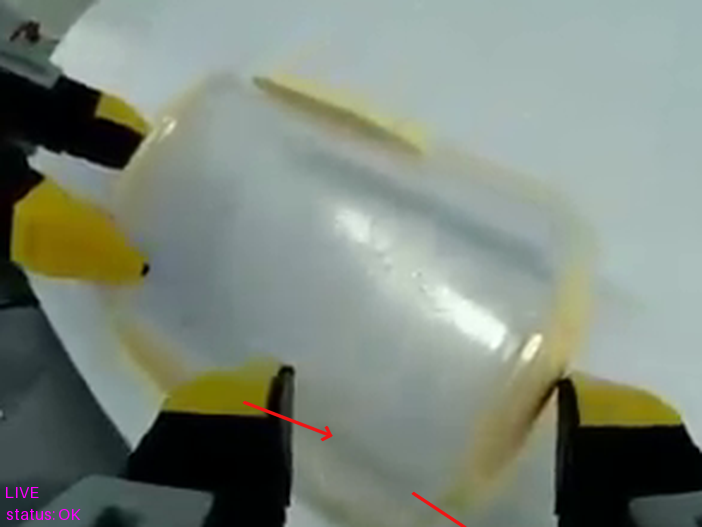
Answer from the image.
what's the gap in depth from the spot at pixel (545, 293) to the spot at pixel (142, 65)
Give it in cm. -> That's about 18.2cm.
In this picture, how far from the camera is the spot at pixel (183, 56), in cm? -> 33.2cm, roughly.
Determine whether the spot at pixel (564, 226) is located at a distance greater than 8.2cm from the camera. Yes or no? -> yes
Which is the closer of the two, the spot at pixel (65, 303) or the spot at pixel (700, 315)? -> The spot at pixel (700, 315).
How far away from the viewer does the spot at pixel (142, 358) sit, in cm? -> About 25.6cm from the camera.
